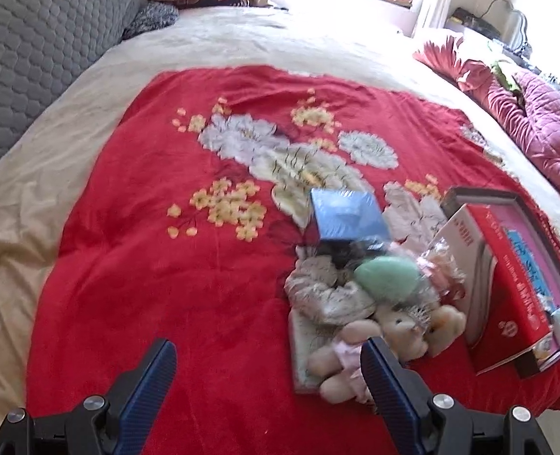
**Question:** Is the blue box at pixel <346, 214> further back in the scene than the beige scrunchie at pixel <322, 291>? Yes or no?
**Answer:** yes

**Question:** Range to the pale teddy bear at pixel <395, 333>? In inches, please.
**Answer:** 8.7 inches

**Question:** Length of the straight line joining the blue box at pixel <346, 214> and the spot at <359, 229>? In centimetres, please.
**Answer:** 2.2 centimetres

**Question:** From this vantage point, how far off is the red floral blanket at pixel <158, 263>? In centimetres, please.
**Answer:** 28.3 centimetres

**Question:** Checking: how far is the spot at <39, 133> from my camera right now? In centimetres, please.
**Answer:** 42.9 centimetres

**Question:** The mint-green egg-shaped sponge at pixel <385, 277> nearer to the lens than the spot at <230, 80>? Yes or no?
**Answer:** yes

